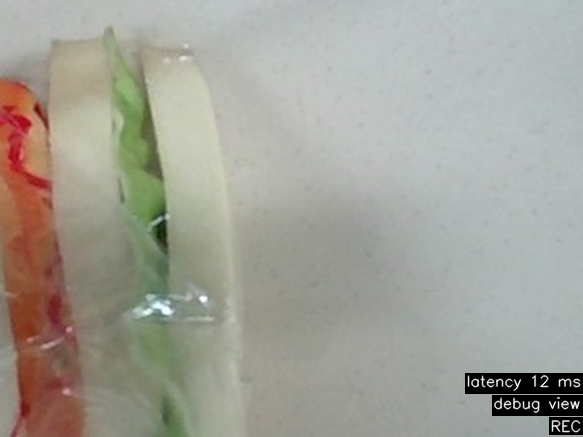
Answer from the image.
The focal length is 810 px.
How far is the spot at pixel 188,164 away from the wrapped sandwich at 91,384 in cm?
4 cm

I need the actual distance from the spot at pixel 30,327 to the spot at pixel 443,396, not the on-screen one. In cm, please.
10 cm

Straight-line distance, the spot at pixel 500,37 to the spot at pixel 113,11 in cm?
8 cm

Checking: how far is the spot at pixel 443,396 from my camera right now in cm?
18 cm

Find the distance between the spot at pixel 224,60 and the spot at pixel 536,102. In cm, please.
6 cm

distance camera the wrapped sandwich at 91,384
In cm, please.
11 cm

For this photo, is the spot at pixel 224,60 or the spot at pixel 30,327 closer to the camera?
The spot at pixel 30,327

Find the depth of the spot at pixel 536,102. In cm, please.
17 cm

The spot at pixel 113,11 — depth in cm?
16 cm

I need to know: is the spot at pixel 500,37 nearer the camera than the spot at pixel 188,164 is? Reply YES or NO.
NO

